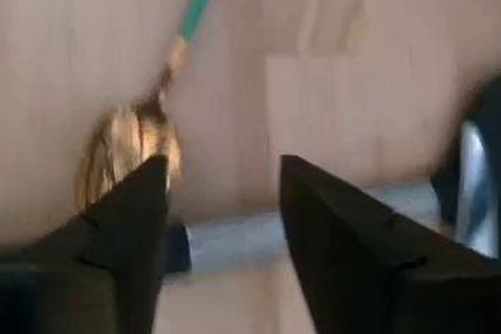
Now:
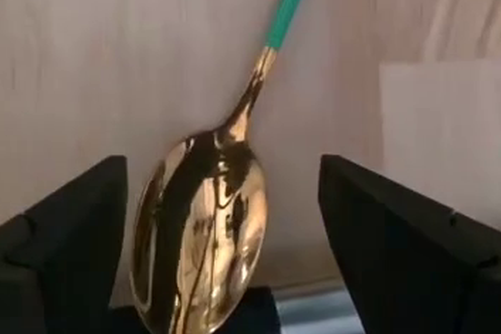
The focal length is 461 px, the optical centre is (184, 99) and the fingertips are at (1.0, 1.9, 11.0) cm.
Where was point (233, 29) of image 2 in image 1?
[153, 26]
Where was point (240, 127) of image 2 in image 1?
[161, 103]
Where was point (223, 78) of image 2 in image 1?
[145, 64]
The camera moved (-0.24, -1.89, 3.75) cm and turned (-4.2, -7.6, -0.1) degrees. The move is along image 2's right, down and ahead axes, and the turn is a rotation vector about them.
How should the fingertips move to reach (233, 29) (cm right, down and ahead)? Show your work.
Same point in image 1: (153, 26)
Lens distortion: small
With the camera's turn undone = (153, 26) rotated by (4.2, 7.6, 0.1) degrees = (214, -9)
Shift in y = -9 - 29 = -38 px
Pixels from centre = -9 - 99 = -108 px
Depth = (focal length * move down - pixels from centre * move ahead) / shift = (461 * (-1.89) - (-108) * 3.75) / (-38) = (-871.29 - (-405)) / (-38) = -466.29 / (-38) = 12.3 cm
Right of the camera = (x - centre x) * depth / focal length = (233 - 184) * 12.3 / 461 = 1.3 cm
Down from the camera = (y - centre y) * depth / focal length = (29 - 99) * 12.3 / 461 = -1.9 cm
Offset = (right, down, depth) - fingertips = (1.3, -1.9, 12.3) - (1.0, 1.9, 11.0) = (0.3, -3.8, 1.3) cm
Would the fingertips close on that exact spot? no
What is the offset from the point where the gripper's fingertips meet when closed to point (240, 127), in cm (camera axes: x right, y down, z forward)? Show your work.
Same point in image 1: (161, 103)
Lens distortion: small
With the camera's turn undone = (161, 103) rotated by (4.2, 7.6, 0.1) degrees = (222, 69)
Shift in y = 69 - 127 = -58 px
Pixels from centre = 69 - 99 = -30 px
Depth = (focal length * move down - pixels from centre * move ahead) / shift = (461 * (-1.89) - (-30) * 3.75) / (-58) = (-871.29 - (-112.5)) / (-58) = -758.79 / (-58) = 13.1 cm
Right of the camera = (x - centre x) * depth / focal length = (240 - 184) * 13.1 / 461 = 1.6 cm
Down from the camera = (y - centre y) * depth / focal length = (127 - 99) * 13.1 / 461 = 0.8 cm
Offset = (right, down, depth) - fingertips = (1.6, 0.8, 13.1) - (1.0, 1.9, 11.0) = (0.6, -1.1, 2.1) cm
Would the fingertips close on that exact spot? no
